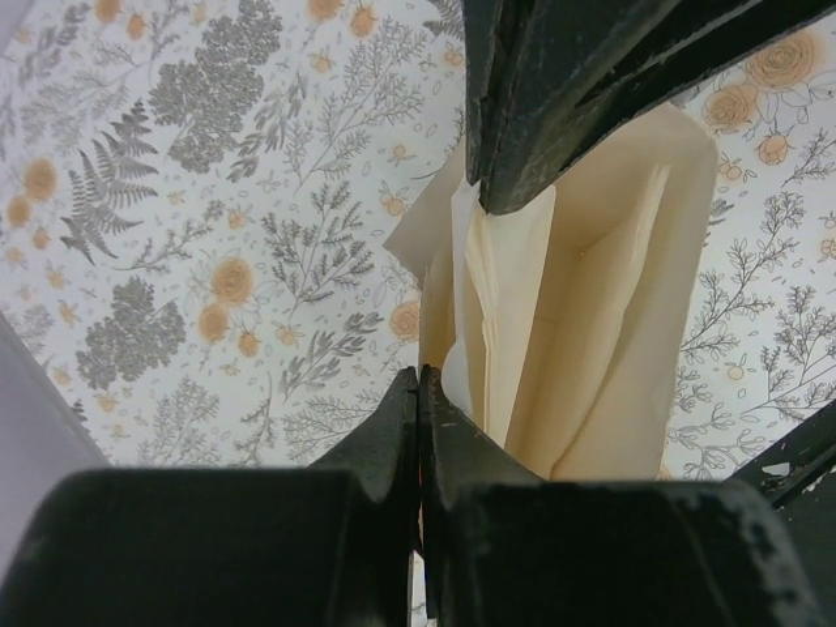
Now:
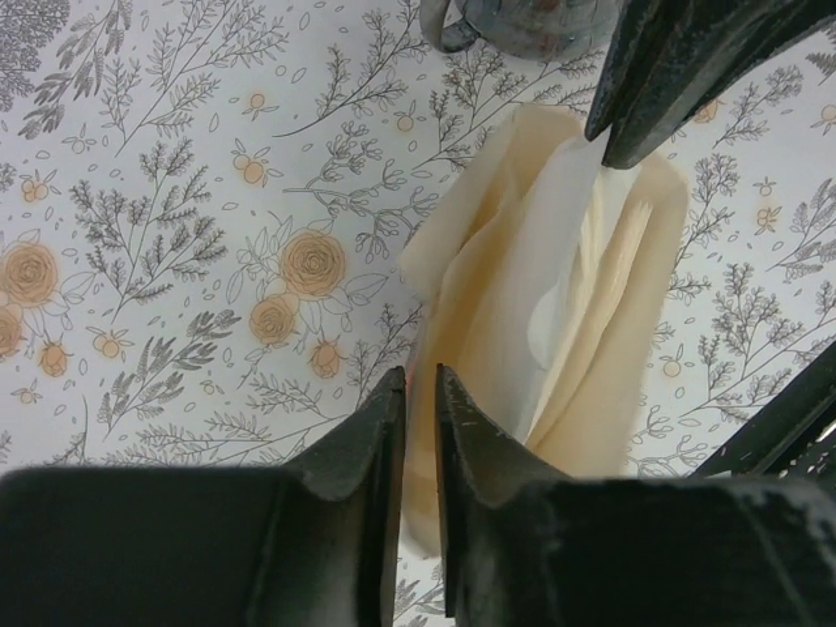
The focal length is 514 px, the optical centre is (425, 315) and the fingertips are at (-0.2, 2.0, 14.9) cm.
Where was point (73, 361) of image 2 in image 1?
[262, 346]
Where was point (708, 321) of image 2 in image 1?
[770, 335]
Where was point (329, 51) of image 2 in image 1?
[456, 111]
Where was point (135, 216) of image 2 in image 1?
[307, 239]
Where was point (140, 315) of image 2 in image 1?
[309, 314]
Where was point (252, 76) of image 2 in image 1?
[396, 132]
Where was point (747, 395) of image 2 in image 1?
[805, 398]
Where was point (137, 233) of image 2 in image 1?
[308, 252]
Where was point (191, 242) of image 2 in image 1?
[347, 260]
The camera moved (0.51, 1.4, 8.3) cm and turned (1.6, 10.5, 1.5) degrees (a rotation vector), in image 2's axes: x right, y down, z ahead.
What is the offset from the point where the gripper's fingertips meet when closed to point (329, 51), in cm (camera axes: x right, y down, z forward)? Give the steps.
In image 1: (456, 111)
Lens distortion: small
Without the rotation = (456, 111) rotated by (-1.6, -10.5, -1.5) degrees = (356, 127)
Disparity in y = 127 − 51 = 76 px
Pixels from centre = 127 − 315 = -188 px
Depth = (focal length × move down − pixels from centre × move ahead) / disparity = (514 × 1.4 − (-188) × 8.3) / 76 = (719.6 − (-1560.4)) / 76 = 2280 / 76 = 30.0 cm
Right of the camera = (x − centre x) × depth / focal length = (329 − 425) × 30.0 / 514 = -5.6 cm
Down from the camera = (y − centre y) × depth / focal length = (51 − 315) × 30.0 / 514 = -15.4 cm
From the fingertips = (right, down, depth) − fingertips = (-5.6, -15.4, 30.0) − (-0.2, 2.0, 14.9) = (-5.4, -17.4, 15.1) cm
Would the fingertips close on that exact spot? no
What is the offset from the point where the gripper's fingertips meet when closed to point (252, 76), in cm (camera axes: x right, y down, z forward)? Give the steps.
In image 1: (396, 132)
Lens distortion: small
Without the rotation = (396, 132) rotated by (-1.6, -10.5, -1.5) degrees = (295, 145)
Disparity in y = 145 − 76 = 69 px
Pixels from centre = 145 − 315 = -170 px
Depth = (focal length × move down − pixels from centre × move ahead) / disparity = (514 × 1.4 − (-170) × 8.3) / 69 = (719.6 − (-1411)) / 69 = 2130.6 / 69 = 30.9 cm
Right of the camera ≈ -10.5 cm
Down from the camera ≈ -14.5 cm
From the fingertips = (right, down, depth) − fingertips = (-10.5, -14.5, 30.9) − (-0.2, 2.0, 14.9) = (-10.3, -16.5, 16.0) cm
Would the fingertips close on that exact spot? no
